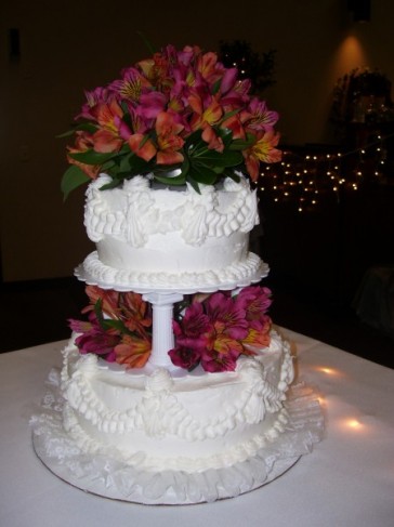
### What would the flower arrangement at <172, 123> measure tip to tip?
The longest side of the flower arrangement at <172, 123> is approximately 270 mm.

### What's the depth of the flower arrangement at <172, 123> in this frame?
The z-distance from the camera to the flower arrangement at <172, 123> is 1086 mm.

